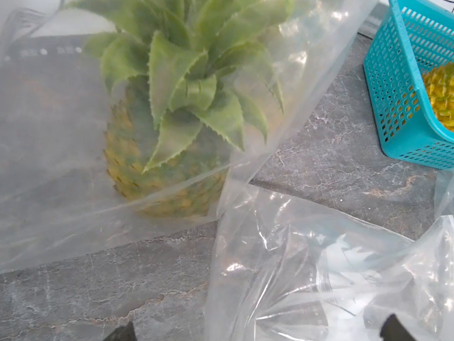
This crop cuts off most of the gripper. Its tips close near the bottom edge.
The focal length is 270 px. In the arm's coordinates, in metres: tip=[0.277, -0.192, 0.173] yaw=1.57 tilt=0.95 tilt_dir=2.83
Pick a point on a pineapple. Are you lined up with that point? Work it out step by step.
Pineapple: at (188, 127)
Where the gripper would land, going straight down: (181, 322)
Error right in the image: about -0.030 m (measured parallel to the ground, though from here the point appears right of the landing spot)
Error up in the image: about 0.082 m
Image right, in the arm's axes = (cos(yaw), sin(yaw)) = (cos(1.57), sin(1.57)) = (0.001, 1.000)
Image up, in the arm's axes = (-sin(yaw), cos(yaw)) = (-1.000, 0.001)
Move = error right * image right + error up * image up = -0.030 * (0.001, 1.000) + 0.082 * (-1.000, 0.001) = (-0.082, -0.030) m
Target = tip + move = (0.277, -0.192) + (-0.082, -0.030) = (0.195, -0.222) m
Distance to move = sqrt((-0.082)^2 + (-0.030)^2) = 0.087 m
Lined up (within 0.02 m)? 0.087 >= 0.02, so no
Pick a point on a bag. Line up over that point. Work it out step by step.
Bag: at (312, 274)
Where the gripper would land, going straight down: (181, 322)
Error right in the image: about 0.140 m
Error up in the image: about 0.044 m
Image right, in the arm's axes = (cos(yaw), sin(yaw)) = (cos(1.57), sin(1.57)) = (0.001, 1.000)
Image up, in the arm's axes = (-sin(yaw), cos(yaw)) = (-1.000, 0.001)
Move = error right * image right + error up * image up = 0.140 * (0.001, 1.000) + 0.044 * (-1.000, 0.001) = (-0.044, 0.140) m
Target = tip + move = (0.277, -0.192) + (-0.044, 0.140) = (0.233, -0.052) m
Distance to move = sqrt((-0.044)^2 + 0.140^2) = 0.147 m
Lined up before moving (within 0.02 m)? 0.147 >= 0.02, so no
